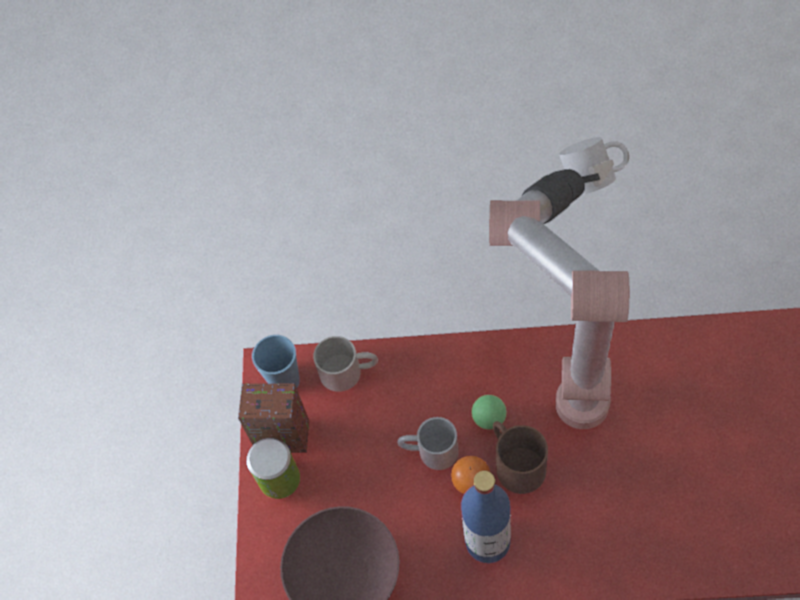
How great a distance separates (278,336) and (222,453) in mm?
990

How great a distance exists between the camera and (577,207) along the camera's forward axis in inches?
125.01

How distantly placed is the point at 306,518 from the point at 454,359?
1.355ft

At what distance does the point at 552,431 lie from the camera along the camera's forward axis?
199.3 centimetres

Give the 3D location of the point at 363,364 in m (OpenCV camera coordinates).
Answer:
(-0.067, 0.119, 2.064)

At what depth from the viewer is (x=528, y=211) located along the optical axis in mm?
1739

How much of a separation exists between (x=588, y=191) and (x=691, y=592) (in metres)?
0.688

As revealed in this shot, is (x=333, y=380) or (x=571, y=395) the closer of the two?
(x=571, y=395)

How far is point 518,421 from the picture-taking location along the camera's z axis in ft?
6.588

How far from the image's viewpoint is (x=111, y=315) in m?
3.138

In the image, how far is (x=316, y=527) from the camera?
6.254ft

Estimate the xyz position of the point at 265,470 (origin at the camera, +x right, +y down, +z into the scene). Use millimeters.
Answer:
(-226, 287, 1887)

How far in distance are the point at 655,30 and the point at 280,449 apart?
2142 millimetres

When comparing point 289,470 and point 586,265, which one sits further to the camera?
point 289,470

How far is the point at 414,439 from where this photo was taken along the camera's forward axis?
1938 mm

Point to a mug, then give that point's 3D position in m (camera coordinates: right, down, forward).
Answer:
(592, 157), at (0.327, -0.242, 1.905)

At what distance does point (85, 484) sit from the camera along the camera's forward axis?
2.898m
